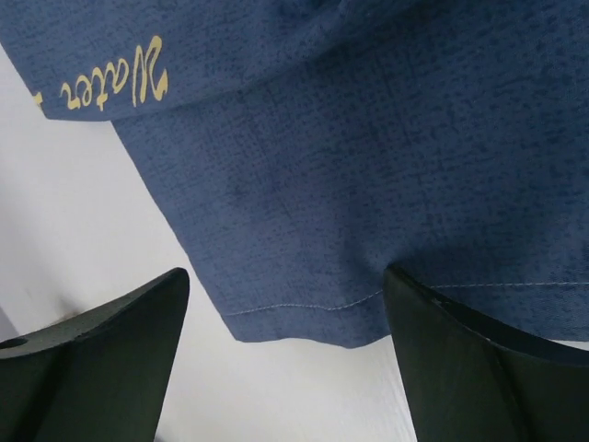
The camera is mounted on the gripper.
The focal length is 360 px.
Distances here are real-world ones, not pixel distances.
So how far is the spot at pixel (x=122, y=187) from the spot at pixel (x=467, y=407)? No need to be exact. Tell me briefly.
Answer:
Roughly 8 inches.
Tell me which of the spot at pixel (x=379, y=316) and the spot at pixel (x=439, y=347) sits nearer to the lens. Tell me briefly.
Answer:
Closer: the spot at pixel (x=439, y=347)
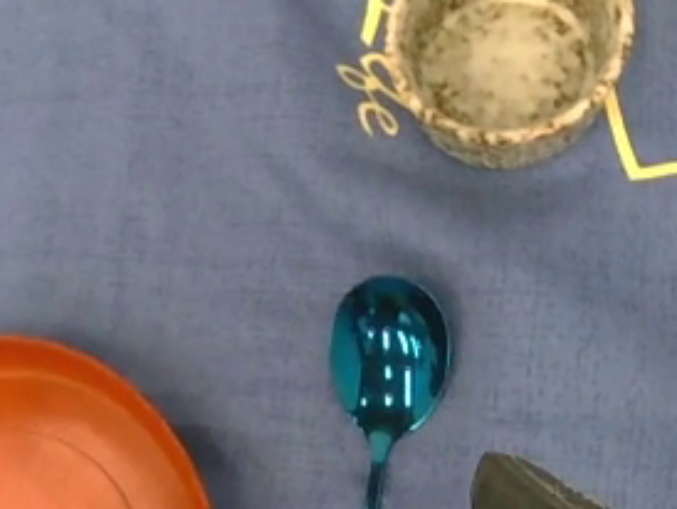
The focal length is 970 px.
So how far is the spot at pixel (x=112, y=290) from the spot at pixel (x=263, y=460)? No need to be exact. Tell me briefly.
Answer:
Roughly 3 inches.
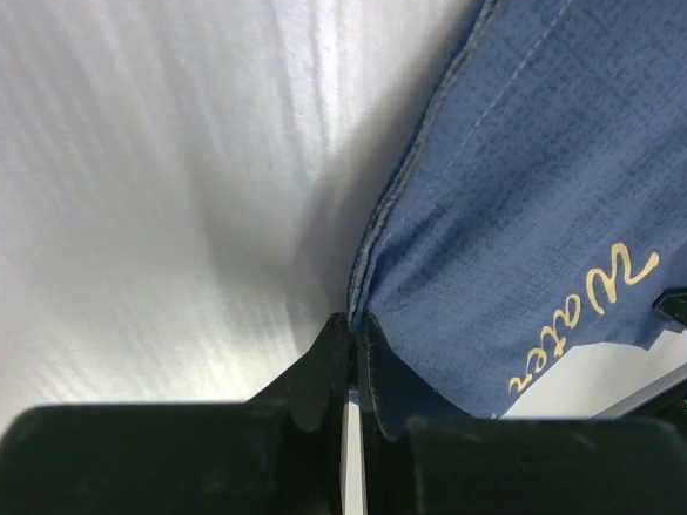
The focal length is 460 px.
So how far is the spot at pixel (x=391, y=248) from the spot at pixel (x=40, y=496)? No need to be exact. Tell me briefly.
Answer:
Roughly 5 inches.
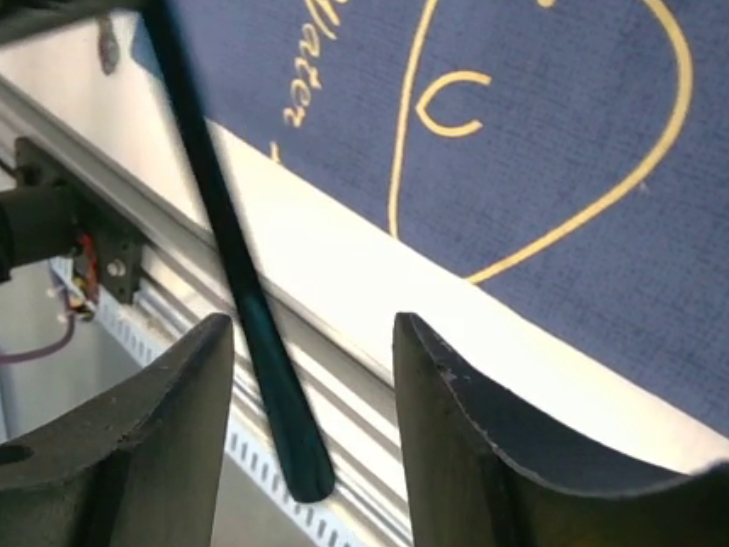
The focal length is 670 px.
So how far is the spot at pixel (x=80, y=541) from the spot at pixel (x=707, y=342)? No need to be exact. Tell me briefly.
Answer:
Roughly 9 inches.
